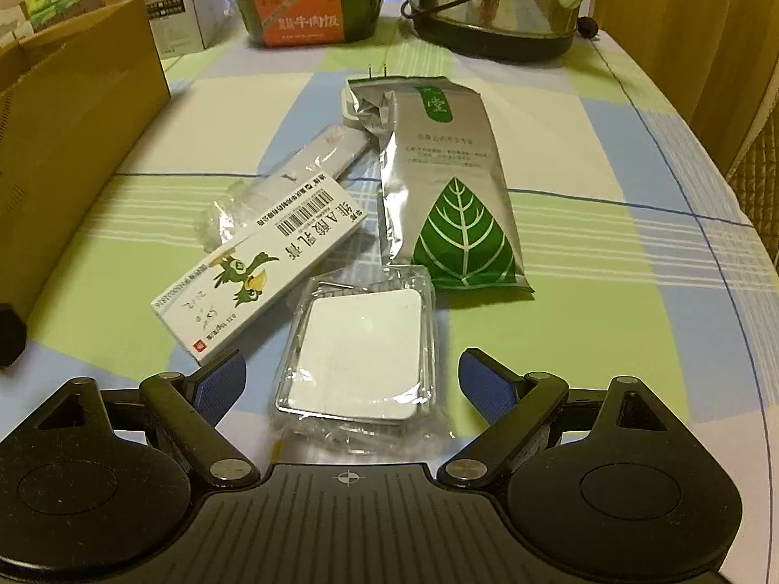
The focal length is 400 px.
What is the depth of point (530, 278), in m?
0.218
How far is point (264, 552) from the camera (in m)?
0.040
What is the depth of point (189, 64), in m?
0.454
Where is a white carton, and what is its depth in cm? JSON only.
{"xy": [236, 282], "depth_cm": 19.3}
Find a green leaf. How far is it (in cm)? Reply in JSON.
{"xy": [463, 247], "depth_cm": 20.8}
